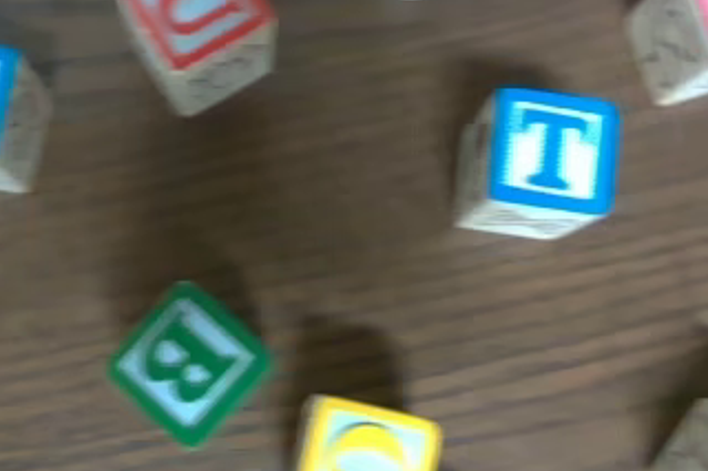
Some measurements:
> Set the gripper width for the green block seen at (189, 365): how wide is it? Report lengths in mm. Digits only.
30
